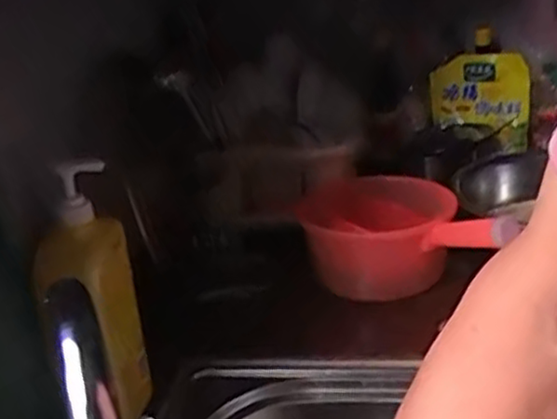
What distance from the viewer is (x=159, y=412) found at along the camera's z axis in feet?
2.575

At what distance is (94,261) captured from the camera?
2.205 ft

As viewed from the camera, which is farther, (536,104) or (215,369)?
(536,104)

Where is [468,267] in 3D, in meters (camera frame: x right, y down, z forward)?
(0.273, 0.083, 1.033)

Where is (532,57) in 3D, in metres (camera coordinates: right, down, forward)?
(0.475, -0.285, 1.339)

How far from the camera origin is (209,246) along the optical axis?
0.955 m

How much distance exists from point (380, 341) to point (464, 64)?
0.557m

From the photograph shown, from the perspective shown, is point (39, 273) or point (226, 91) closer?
point (39, 273)

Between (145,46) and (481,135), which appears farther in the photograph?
(481,135)

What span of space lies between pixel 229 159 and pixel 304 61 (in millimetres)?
397

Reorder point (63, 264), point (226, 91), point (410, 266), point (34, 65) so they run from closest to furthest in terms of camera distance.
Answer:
point (63, 264) → point (34, 65) → point (410, 266) → point (226, 91)

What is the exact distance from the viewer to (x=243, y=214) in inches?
39.41

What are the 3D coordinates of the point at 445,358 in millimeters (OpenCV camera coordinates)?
(94, 84, 407)

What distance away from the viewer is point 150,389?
76.7 cm

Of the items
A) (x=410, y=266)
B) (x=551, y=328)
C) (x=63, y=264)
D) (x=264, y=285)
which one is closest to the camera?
(x=551, y=328)

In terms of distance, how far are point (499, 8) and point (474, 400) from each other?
1064 mm

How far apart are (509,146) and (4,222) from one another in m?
0.831

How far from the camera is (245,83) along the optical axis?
1.273m

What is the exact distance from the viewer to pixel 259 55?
4.378 ft

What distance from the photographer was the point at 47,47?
782 millimetres

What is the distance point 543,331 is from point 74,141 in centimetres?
78.5

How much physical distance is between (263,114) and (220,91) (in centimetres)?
10.2

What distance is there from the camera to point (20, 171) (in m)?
0.953
